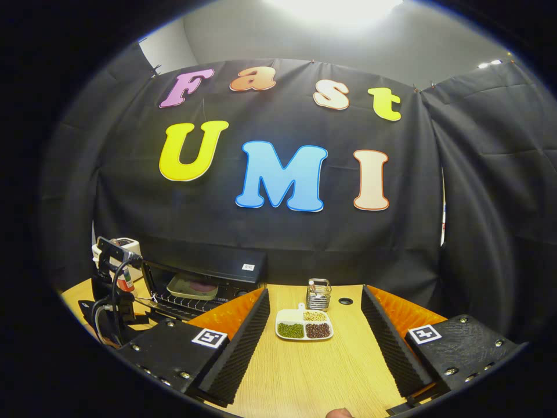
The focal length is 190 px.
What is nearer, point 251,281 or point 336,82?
point 251,281

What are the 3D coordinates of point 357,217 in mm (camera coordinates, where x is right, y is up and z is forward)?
(311, -40, 691)

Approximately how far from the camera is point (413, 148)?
69.0cm

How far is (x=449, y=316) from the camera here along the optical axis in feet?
1.513

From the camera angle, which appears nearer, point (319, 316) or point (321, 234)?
point (319, 316)

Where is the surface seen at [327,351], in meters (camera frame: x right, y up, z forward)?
(0.091, -0.373, 0.296)

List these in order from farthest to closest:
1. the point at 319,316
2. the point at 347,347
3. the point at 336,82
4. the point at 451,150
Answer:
the point at 336,82 → the point at 451,150 → the point at 319,316 → the point at 347,347

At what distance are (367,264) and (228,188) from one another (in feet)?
2.201

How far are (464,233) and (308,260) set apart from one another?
732 millimetres

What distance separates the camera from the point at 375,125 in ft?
2.302

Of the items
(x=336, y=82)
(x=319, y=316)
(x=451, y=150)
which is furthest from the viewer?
(x=336, y=82)

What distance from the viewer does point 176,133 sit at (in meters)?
0.731

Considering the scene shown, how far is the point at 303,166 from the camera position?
0.699m

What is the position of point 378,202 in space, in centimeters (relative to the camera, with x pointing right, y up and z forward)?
(40.8, 3.3, 68.8)

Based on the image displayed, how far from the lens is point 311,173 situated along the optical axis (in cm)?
69.7

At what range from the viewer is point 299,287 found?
26.75 inches

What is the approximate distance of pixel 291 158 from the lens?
703 mm

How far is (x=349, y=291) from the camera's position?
641 mm

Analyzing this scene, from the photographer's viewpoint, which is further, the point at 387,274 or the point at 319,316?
the point at 387,274

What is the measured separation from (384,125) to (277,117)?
20.11 inches

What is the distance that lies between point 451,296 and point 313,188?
0.919 m

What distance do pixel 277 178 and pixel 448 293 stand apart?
1.041 meters

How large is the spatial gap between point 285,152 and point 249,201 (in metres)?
0.259
